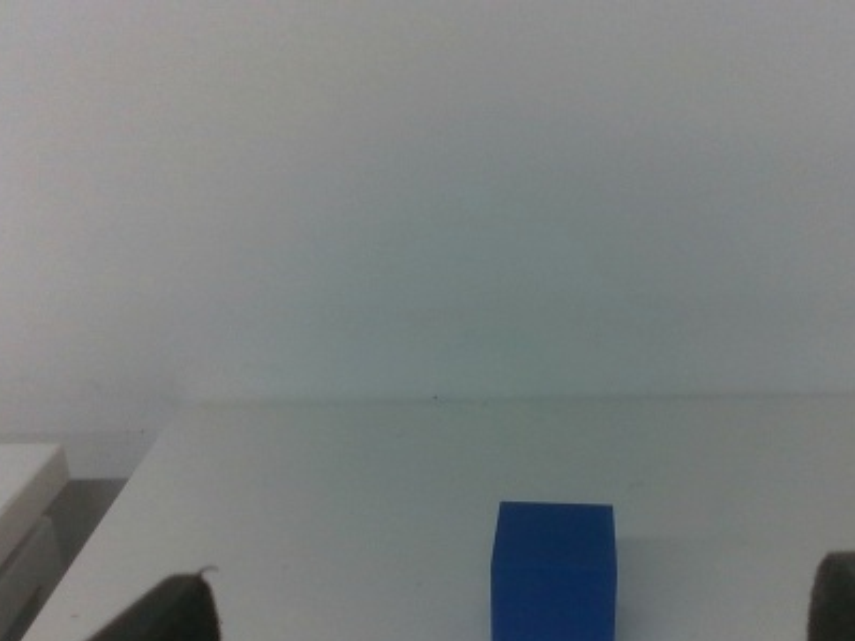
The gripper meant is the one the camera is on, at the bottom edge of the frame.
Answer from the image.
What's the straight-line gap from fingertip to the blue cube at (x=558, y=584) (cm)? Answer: Around 27.0 cm
